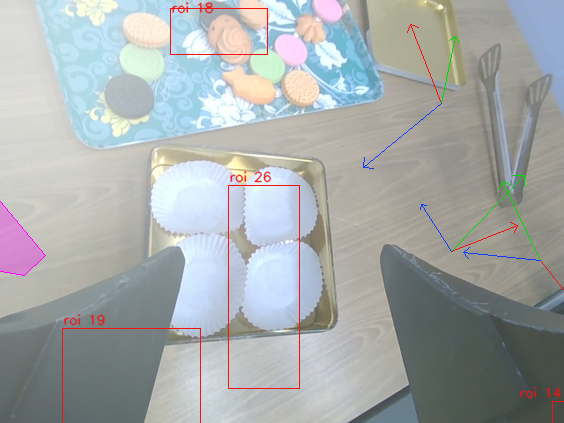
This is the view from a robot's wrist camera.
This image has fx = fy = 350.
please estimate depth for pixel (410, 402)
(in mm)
Roughly 376 mm.
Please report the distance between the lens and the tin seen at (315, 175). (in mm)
Roughly 363 mm.
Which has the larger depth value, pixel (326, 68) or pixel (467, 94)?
Pixel (467, 94).
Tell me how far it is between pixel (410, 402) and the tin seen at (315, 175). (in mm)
Roughly 270 mm.
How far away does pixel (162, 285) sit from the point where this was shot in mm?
Roughly 127 mm.
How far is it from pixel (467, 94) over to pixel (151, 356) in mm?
Roughly 603 mm.
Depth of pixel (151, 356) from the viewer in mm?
Roughly 116 mm.
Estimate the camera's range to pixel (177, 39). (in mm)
Roughly 387 mm.
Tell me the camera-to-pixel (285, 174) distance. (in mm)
Roughly 376 mm.
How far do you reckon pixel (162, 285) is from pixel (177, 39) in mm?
Roughly 352 mm.
